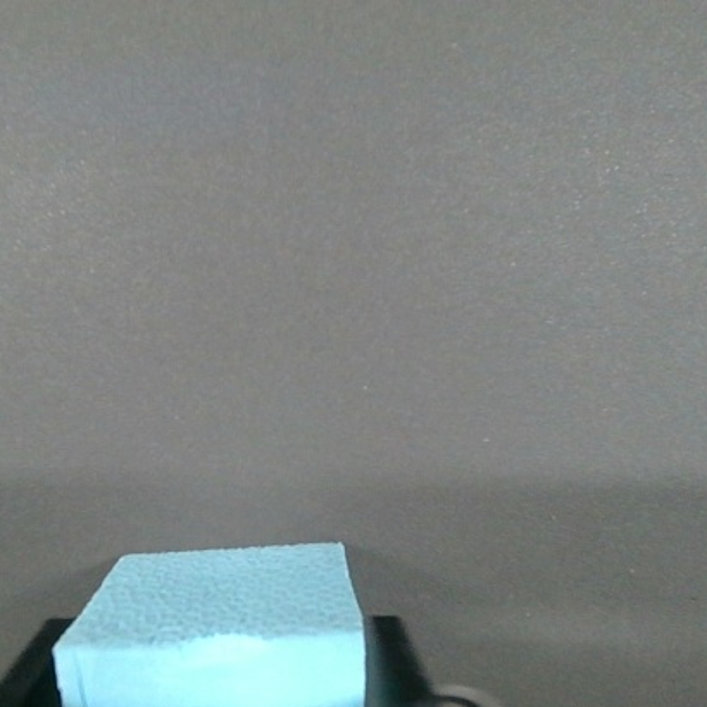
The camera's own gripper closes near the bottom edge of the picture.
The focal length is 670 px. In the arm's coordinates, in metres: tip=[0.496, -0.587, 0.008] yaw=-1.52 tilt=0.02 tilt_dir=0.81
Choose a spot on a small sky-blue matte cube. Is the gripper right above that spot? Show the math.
Small sky-blue matte cube: at (214, 692)
Going straight down, the gripper lands at: (225, 673)
Error right in the image ≈ 0.002 m
Error up in the image ≈ 0.013 m (measured in the arm's xy plane; from this camera angle, the point appears below the landing spot)
Image right, in the arm's axes = (cos(yaw), sin(yaw)) = (cos(-1.52), sin(-1.52)) = (0.051, -0.999)
Image up, in the arm's axes = (-sin(yaw), cos(yaw)) = (0.999, 0.051)
Move = error right * image right + error up * image up = 0.002 * (0.051, -0.999) + 0.013 * (0.999, 0.051) = (0.013, -0.001) m
Goal = tip + move = (0.496, -0.587) + (0.013, -0.001) = (0.509, -0.588) m
Distance to move = sqrt(0.013^2 + (-0.001)^2) = 0.013 m
Lined up (within 0.02 m)? 0.013 < 0.02, so yes
